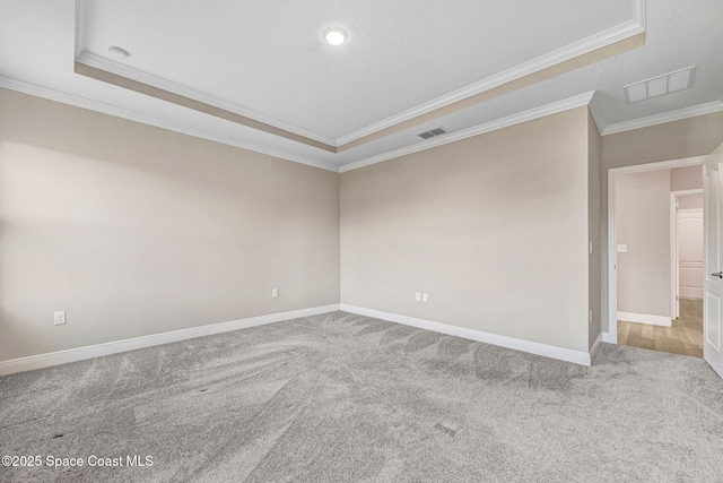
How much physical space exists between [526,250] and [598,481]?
7.36 feet

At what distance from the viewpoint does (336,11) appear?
2076 mm

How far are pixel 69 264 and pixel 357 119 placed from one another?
3606 millimetres

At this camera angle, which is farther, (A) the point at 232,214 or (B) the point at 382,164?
(B) the point at 382,164

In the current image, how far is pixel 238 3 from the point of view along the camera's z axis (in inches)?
78.9

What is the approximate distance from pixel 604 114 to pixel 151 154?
5.27 metres

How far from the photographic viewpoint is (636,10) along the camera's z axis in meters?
1.99

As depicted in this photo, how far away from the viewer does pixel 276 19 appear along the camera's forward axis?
7.05ft

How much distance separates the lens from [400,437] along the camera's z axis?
5.85 feet

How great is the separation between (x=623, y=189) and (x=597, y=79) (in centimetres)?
305

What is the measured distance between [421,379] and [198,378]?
2.02 metres

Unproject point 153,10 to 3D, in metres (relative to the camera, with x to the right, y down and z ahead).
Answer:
(-1.49, -1.65, 2.06)

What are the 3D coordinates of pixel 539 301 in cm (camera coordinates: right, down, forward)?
(197, 66, 317)

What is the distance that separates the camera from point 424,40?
2.35 m

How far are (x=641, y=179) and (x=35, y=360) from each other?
26.3 feet

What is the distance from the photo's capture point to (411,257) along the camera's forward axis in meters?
4.39

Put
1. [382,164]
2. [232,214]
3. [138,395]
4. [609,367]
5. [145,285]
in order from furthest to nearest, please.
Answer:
[382,164] → [232,214] → [145,285] → [609,367] → [138,395]

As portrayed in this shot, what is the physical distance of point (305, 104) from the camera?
346 centimetres

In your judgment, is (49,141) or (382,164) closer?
(49,141)

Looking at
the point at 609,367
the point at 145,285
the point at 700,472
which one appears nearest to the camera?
the point at 700,472

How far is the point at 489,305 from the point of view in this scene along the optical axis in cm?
354

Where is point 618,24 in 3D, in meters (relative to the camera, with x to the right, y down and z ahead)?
(1.93, -1.63, 2.16)
